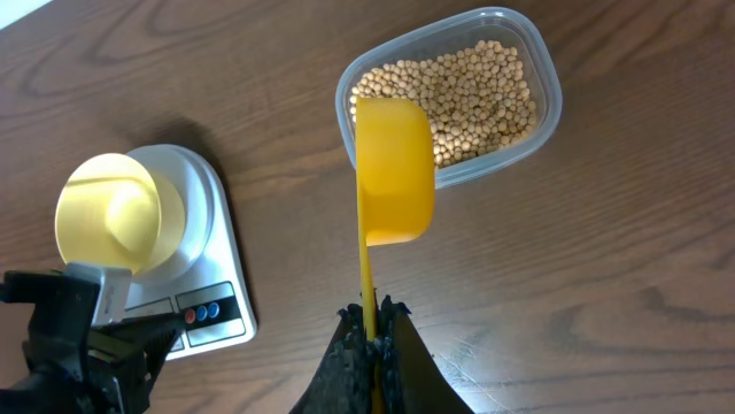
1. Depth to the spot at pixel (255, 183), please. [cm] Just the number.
39.0
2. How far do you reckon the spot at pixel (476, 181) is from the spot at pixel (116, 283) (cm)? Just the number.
29.9
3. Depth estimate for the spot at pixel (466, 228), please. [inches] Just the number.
13.2
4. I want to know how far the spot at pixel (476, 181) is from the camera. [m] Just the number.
0.336
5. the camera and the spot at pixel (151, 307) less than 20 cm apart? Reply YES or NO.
NO
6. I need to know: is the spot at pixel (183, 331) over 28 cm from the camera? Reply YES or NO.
YES
